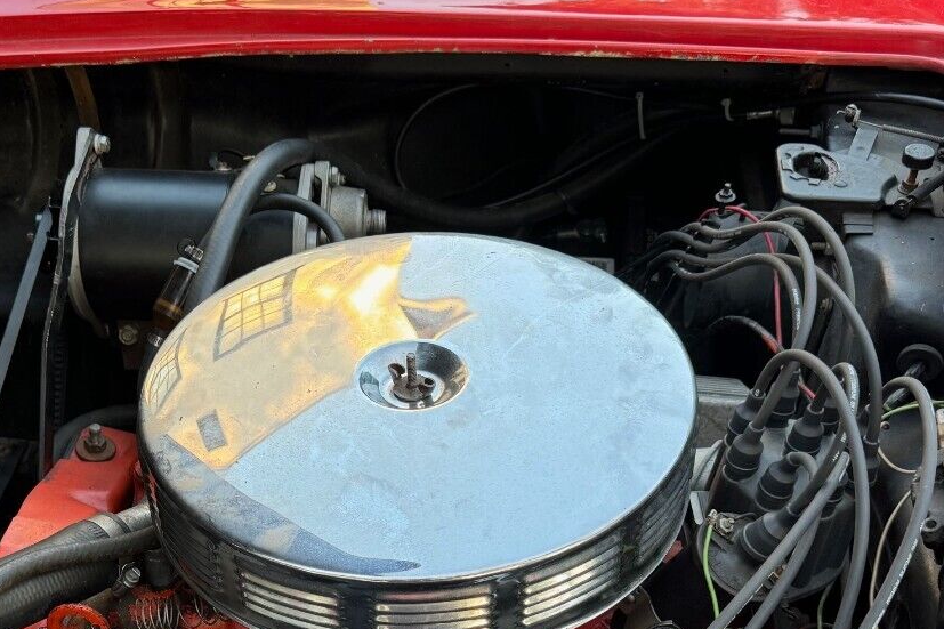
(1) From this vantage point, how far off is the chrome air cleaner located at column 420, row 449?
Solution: 1106 millimetres.
